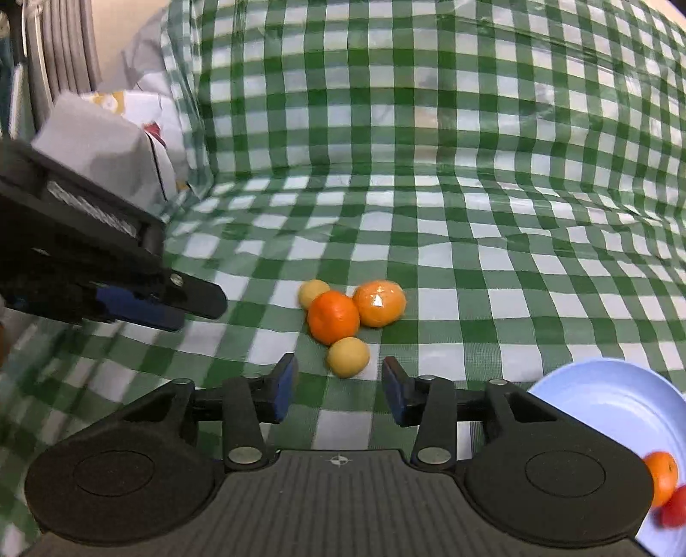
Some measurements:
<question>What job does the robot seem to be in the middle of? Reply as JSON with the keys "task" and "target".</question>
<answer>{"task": "reaching toward a group of round items, probably to pick one up", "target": "small round fruit-like items"}</answer>
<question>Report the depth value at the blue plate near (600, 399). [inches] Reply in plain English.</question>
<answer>It's about 6.1 inches away.</answer>
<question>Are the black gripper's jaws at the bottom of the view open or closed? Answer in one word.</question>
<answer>Open</answer>
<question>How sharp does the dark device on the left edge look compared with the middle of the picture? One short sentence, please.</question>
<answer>It looks blurrier than the middle of the picture.</answer>
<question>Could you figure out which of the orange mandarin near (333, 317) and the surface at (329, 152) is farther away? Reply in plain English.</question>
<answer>The surface at (329, 152) is the more distant one.</answer>
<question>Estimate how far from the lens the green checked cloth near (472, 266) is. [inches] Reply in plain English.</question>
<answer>It's roughly 11.0 inches from the lens.</answer>
